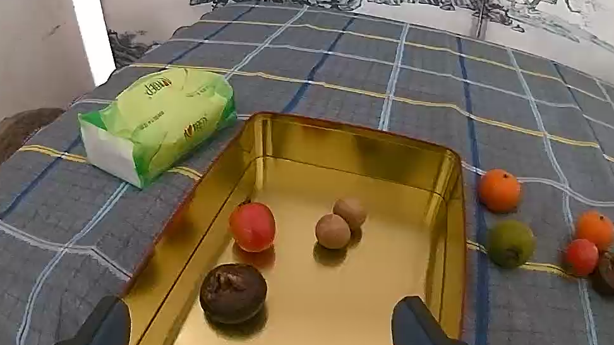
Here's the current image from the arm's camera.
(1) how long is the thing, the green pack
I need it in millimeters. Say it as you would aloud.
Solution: One hundred fifty-five millimetres.
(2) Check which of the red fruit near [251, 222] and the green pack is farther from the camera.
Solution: The green pack.
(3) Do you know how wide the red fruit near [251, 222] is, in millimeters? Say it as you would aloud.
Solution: Thirty-one millimetres.
